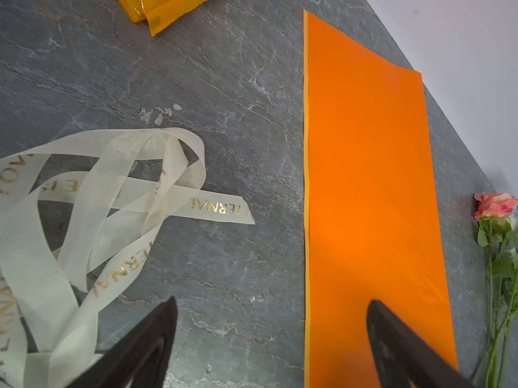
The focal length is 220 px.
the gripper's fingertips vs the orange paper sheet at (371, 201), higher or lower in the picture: lower
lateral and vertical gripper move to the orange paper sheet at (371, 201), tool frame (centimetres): right by 16 / down by 7
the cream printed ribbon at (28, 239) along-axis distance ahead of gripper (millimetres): 51
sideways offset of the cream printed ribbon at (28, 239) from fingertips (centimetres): left by 15
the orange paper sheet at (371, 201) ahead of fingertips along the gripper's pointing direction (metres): 0.22
